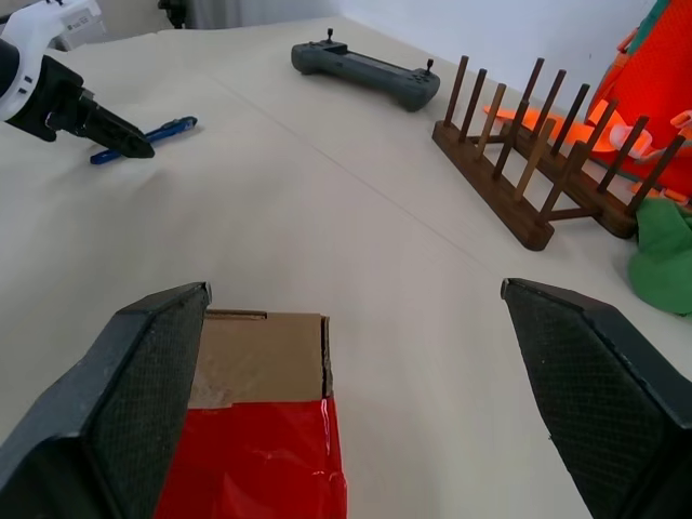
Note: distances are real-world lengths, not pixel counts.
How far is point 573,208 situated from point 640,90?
6.02 inches

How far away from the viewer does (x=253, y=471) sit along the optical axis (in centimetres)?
15.7

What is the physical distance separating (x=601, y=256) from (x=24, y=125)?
1.595ft

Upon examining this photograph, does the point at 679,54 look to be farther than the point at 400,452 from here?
Yes

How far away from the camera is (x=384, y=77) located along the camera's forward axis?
0.556 metres

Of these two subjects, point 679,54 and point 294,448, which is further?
point 679,54

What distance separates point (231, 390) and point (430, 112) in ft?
1.587

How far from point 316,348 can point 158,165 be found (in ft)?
0.941

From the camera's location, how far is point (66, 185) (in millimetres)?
367

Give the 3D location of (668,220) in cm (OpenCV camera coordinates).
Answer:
(27.8, -3.1, 35.2)

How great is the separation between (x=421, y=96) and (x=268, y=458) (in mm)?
487

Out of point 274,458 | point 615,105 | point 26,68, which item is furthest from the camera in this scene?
point 615,105

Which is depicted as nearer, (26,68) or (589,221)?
(26,68)

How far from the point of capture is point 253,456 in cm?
16.2

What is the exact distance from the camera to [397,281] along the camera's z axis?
323mm

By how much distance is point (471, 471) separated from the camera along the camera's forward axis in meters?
0.222

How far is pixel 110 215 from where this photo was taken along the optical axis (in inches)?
13.51

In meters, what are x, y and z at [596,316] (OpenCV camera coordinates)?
(0.045, 0.010, 0.073)

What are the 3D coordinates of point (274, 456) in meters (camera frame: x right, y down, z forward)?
(-0.025, 0.077, 0.162)

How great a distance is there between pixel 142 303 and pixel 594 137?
0.462 m

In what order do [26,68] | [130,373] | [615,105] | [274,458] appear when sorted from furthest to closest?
[615,105] > [26,68] > [274,458] > [130,373]

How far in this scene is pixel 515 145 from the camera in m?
0.495

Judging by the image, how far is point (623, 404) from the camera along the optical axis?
6.3 cm
